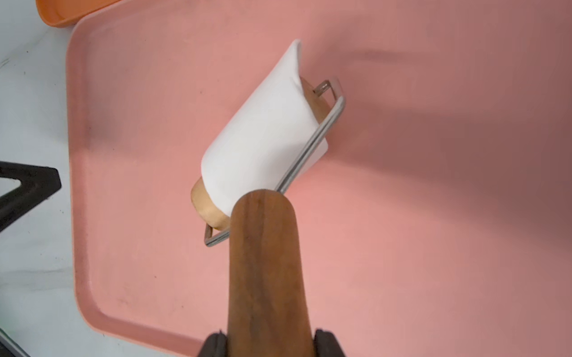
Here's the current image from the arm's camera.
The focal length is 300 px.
1. How far apart are the pink tray at (458, 212) and the rolling pin at (262, 262) in real space, point to point?
12.9 centimetres
2. How far apart are the spot at pixel (343, 185) and the spot at pixel (152, 351) in real space, point to point?
21.7 centimetres
3. How far apart are the spot at pixel (377, 283) and the spot at pixel (545, 222) in real space, point to point?
8.9 centimetres
4. How far apart are the spot at pixel (564, 301) and the spot at pixel (242, 276) in real space, point to point?
16.5 centimetres
